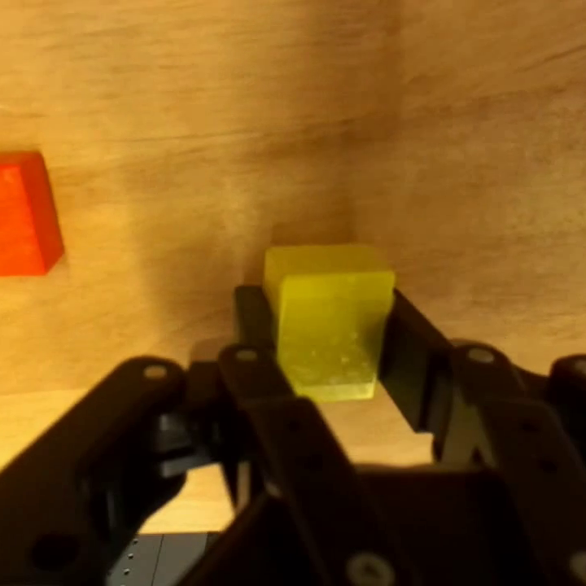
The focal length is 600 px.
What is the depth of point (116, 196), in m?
0.182
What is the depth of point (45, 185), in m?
0.177
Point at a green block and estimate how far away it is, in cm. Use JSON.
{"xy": [325, 282], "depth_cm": 15.0}
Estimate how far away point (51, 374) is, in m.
0.214
